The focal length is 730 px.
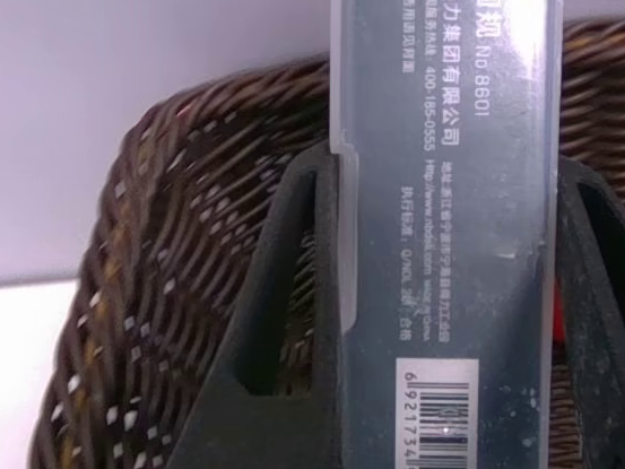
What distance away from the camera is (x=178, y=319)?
0.664 ft

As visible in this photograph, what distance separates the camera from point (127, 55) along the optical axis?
0.228 metres

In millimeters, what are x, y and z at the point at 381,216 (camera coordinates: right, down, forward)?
(11, -3, 116)

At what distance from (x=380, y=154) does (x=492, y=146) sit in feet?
0.058

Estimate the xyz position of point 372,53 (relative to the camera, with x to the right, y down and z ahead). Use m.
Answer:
(0.010, -0.028, 0.113)

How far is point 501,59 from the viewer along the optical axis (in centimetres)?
10.9

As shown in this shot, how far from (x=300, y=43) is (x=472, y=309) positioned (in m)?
0.128

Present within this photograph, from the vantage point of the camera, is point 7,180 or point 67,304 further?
point 67,304

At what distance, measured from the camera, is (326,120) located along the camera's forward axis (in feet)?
0.718

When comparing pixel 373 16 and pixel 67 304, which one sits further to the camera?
pixel 67 304

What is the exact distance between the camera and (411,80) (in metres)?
0.112

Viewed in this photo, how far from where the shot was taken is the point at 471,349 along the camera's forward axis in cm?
11.7

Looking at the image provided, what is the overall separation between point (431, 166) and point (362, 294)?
0.023 metres

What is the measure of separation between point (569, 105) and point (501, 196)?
10.8cm

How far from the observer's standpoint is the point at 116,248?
0.641 ft

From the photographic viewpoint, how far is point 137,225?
0.199m

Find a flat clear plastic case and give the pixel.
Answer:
(448, 157)

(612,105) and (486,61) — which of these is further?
(612,105)
